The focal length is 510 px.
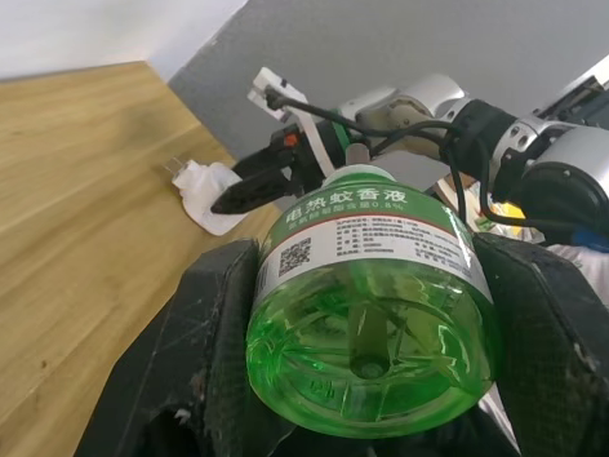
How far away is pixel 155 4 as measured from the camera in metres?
0.478

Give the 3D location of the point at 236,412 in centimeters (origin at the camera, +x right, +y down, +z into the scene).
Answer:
(-1.0, 2.7, 7.5)

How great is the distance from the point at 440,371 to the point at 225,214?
0.409 meters

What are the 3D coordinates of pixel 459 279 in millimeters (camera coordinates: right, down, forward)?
(23, 7, 74)

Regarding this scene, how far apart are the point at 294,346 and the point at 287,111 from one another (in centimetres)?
37.3

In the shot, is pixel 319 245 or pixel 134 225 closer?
pixel 319 245

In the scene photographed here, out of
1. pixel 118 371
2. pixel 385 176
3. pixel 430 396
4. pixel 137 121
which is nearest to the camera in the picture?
pixel 118 371

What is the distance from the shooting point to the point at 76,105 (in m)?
0.467

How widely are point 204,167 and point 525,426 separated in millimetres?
446

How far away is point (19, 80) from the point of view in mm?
419

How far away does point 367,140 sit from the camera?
407mm

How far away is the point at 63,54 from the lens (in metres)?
0.431

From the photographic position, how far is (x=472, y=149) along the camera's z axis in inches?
14.43

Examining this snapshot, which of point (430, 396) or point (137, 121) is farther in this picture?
point (137, 121)

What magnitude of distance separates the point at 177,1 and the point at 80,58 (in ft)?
0.386

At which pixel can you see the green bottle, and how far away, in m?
(365,297), 0.075 m

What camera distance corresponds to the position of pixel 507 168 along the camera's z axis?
345 mm

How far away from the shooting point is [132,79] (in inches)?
22.55
